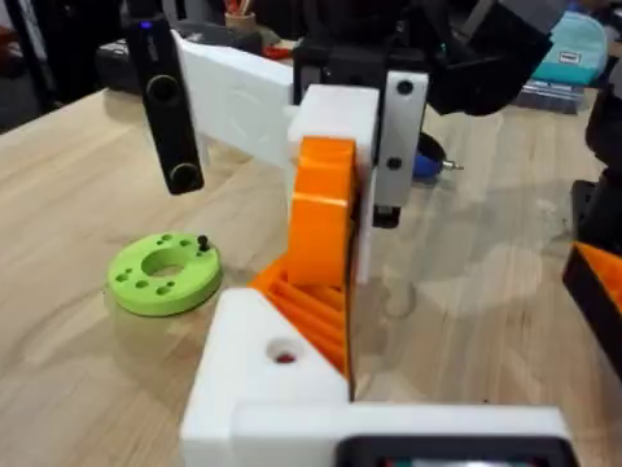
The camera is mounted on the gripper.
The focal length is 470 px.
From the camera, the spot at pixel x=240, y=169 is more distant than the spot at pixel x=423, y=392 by 9.8 inches.
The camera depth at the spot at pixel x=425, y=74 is 8.3 inches.
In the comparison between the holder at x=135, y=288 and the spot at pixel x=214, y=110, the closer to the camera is the spot at pixel x=214, y=110.
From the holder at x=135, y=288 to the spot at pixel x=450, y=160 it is 16.2 inches.
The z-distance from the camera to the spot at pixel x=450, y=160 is 23.7 inches.
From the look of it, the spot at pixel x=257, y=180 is 21.8 inches from the camera.
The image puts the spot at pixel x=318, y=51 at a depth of 8.6 inches.
